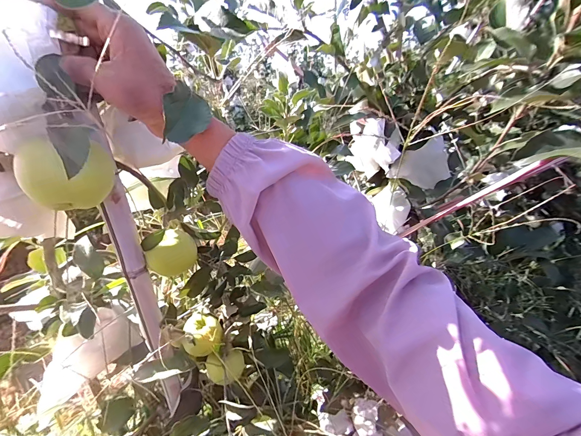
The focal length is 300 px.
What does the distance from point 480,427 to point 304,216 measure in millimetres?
183

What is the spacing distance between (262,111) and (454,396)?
1.524ft

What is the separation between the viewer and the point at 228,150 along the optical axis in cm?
25.7

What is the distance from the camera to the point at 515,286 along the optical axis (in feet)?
3.60

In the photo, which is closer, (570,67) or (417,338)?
(417,338)

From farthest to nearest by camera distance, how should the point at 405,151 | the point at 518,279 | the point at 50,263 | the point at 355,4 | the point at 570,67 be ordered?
the point at 518,279 → the point at 405,151 → the point at 355,4 → the point at 50,263 → the point at 570,67

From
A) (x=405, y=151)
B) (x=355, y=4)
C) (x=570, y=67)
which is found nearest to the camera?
(x=570, y=67)

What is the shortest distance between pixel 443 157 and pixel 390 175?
0.435 feet

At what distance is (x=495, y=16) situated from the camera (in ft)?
1.51

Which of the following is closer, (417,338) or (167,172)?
(417,338)

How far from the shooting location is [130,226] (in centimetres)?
35.7

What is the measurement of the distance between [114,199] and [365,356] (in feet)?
1.02

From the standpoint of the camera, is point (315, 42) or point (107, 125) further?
point (315, 42)

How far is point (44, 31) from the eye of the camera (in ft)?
0.76

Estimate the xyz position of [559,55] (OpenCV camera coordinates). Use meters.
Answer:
(0.319, -0.193, 0.353)

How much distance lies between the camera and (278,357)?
0.49 m

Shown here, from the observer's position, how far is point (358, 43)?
2.380 ft

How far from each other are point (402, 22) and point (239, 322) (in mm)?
661

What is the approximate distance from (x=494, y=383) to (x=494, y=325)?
103.4 centimetres

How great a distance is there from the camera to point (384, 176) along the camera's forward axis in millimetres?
745

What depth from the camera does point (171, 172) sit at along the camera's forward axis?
431 mm

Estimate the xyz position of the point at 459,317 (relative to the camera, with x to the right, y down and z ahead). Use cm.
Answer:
(12.4, 7.3, 21.8)

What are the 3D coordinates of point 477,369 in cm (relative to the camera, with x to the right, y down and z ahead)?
(12.3, 10.0, 19.6)
